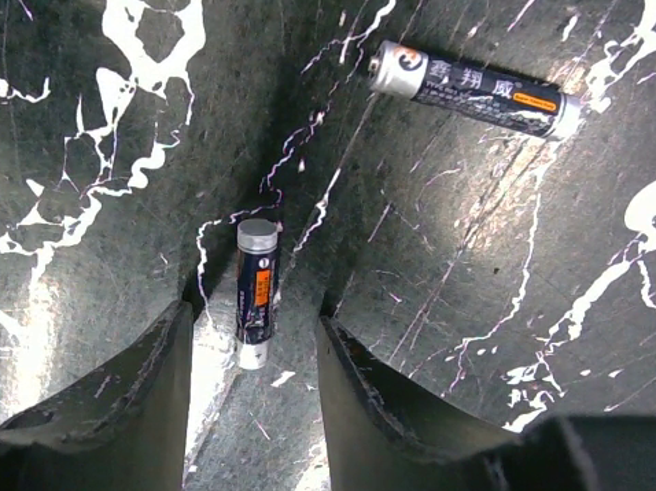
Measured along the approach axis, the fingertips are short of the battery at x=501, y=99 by 12 mm.
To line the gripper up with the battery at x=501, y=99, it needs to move 48 mm right.
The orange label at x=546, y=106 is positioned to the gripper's right.
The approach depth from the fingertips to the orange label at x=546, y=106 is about 11 mm.
